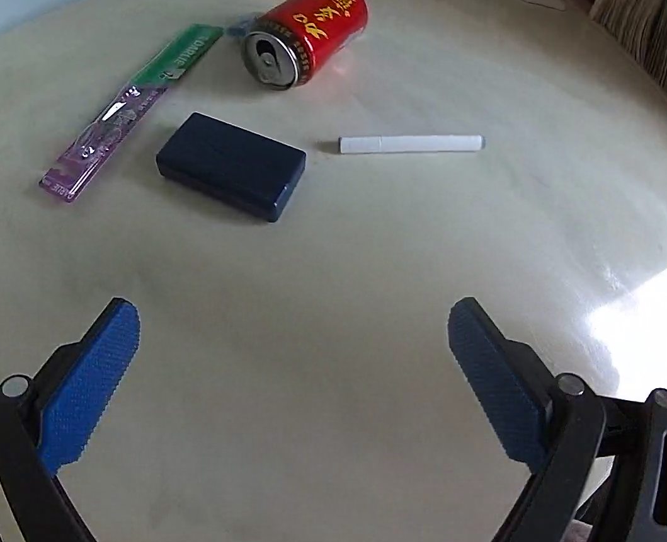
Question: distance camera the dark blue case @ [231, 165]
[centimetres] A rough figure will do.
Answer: 23 centimeters

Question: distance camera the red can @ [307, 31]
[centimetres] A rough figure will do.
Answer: 23 centimeters

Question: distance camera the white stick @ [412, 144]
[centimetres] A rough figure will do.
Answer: 26 centimeters

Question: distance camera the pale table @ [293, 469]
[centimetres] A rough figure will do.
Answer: 19 centimeters

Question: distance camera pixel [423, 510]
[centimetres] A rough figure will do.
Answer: 18 centimeters

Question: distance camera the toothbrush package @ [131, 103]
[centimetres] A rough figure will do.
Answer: 25 centimeters

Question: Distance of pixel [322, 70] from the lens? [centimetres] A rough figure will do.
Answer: 29 centimeters

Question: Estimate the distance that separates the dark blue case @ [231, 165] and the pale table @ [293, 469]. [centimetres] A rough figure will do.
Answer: 18 centimeters

